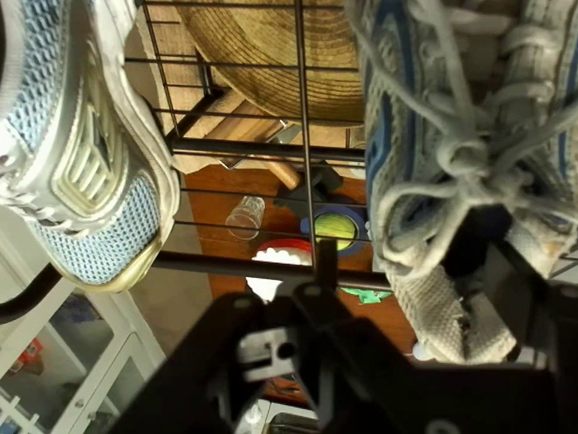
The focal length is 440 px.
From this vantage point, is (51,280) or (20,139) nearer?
(20,139)

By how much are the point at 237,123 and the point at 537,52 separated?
475 mm

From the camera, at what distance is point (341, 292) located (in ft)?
2.60

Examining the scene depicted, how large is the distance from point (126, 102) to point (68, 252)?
10.4cm

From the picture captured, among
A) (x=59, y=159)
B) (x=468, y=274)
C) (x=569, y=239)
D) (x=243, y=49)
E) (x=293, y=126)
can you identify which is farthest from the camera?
(x=293, y=126)

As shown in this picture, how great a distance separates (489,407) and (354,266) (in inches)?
25.40

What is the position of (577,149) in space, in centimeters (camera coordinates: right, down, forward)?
(10.1, -2.4, 14.6)

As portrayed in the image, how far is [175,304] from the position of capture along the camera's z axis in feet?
7.43

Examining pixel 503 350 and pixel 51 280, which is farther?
pixel 51 280

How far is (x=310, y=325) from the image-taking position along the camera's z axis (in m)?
0.11

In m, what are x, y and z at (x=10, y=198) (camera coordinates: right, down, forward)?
(-0.118, -0.008, 0.201)

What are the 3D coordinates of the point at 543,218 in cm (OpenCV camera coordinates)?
(8.7, 0.1, 14.4)

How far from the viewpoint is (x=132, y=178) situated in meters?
0.24

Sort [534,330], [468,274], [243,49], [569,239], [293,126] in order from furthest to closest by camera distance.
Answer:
1. [293,126]
2. [243,49]
3. [468,274]
4. [569,239]
5. [534,330]

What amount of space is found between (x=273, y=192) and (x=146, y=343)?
6.977 feet

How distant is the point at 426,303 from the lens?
0.21 m

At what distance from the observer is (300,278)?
13.04 inches

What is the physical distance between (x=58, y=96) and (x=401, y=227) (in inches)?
5.52

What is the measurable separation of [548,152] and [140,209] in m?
0.21

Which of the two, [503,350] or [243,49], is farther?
[243,49]

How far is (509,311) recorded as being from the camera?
0.456ft

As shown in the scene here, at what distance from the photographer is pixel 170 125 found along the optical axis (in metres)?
0.51

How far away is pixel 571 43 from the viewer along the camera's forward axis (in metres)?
0.14
